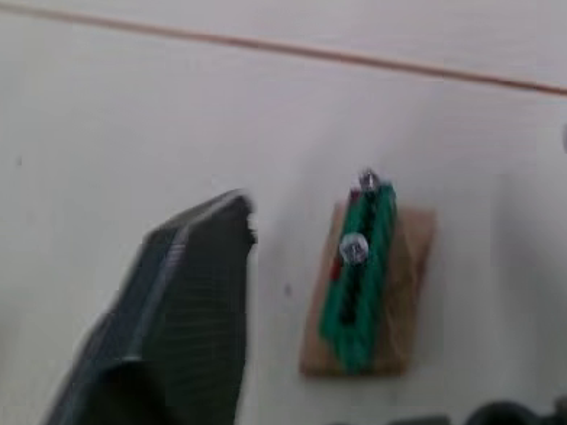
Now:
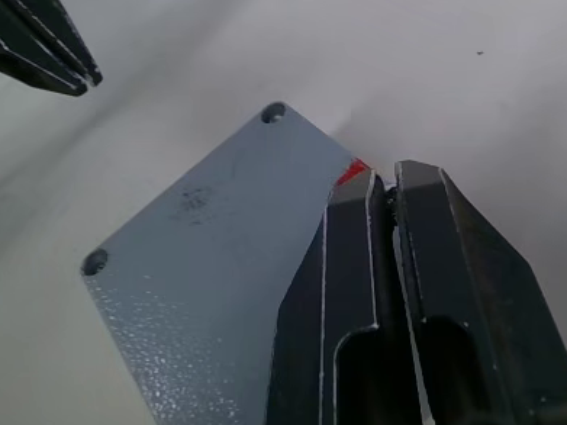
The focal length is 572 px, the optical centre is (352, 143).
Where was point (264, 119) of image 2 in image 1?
moved
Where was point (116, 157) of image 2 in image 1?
out of view
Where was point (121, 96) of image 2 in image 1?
out of view
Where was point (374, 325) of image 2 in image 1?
on the gripper
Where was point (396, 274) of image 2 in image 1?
on the gripper
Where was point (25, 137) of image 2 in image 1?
out of view
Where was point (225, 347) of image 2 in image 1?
out of view
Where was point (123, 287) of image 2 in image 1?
out of view
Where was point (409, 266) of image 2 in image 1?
on the gripper
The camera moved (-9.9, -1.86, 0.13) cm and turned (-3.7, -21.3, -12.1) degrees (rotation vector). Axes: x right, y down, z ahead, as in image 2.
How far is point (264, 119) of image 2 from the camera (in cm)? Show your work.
In image 1: it moved, so can't triangulate
Depth by eye ≈ 14.7 cm
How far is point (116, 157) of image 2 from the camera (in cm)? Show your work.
In image 1: out of view, so can't triangulate
Depth by eye ≈ 22.2 cm
